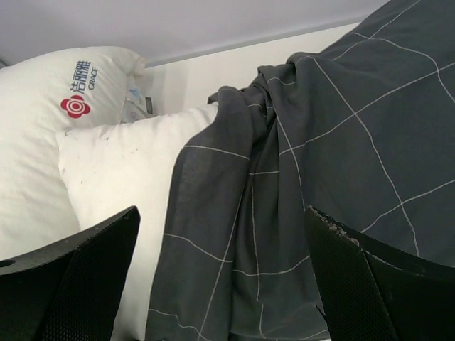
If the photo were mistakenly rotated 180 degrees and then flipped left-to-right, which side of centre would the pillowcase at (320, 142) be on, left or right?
Right.
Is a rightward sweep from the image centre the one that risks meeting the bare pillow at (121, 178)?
No.
